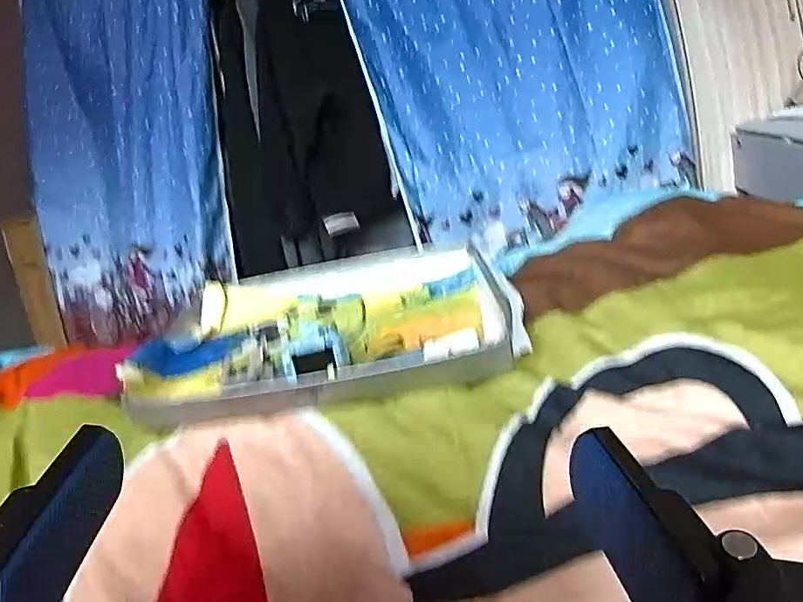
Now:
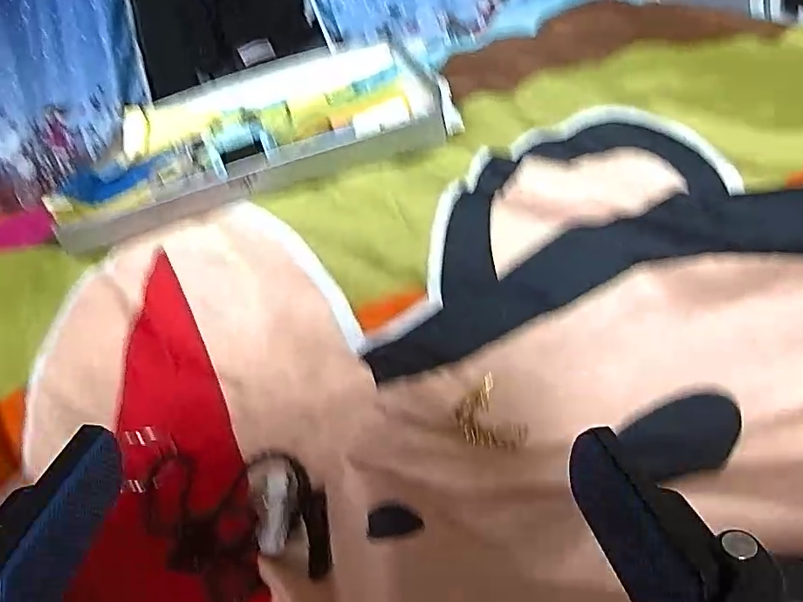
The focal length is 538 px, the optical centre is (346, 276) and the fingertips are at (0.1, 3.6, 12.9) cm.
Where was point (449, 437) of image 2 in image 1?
out of view
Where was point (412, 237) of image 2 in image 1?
[468, 469]
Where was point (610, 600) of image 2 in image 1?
out of view
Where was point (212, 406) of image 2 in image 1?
[254, 601]
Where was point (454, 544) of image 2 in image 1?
out of view
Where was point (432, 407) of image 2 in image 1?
out of view
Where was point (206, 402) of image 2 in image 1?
[248, 597]
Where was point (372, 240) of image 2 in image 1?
[429, 467]
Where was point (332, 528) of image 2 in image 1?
out of view
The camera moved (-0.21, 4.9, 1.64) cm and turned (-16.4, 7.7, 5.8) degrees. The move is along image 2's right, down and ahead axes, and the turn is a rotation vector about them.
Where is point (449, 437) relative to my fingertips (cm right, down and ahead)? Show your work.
Match in image 1: out of view, so can't triangulate
Depth by eye ≈ 29.3 cm
Right of the camera ≈ 5.9 cm
Down from the camera ≈ 9.2 cm
From the fingertips = (right, down, depth) - fingertips = (5.9, 9.2, 29.3) - (0.1, 3.6, 12.9) = (5.8, 5.6, 16.4) cm
If I closed now, would that point be between the fingertips? no
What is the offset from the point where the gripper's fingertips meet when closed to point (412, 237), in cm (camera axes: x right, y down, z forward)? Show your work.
Match in image 1: (468, 469)
Lens distortion: too large to triangulate
Depth by eye ≈ 36.8 cm
Right of the camera = (x - centre x) · depth / focal length = (412 - 346) · 36.8 / 538 = 4.5 cm
Down from the camera = (y - centre y) · depth / focal length = (237 - 276) · 36.8 / 538 = -2.7 cm
From the fingertips = (right, down, depth) - fingertips = (4.5, -2.7, 36.8) - (0.1, 3.6, 12.9) = (4.4, -6.3, 23.9) cm
If I closed now, would that point be between the fingertips? no
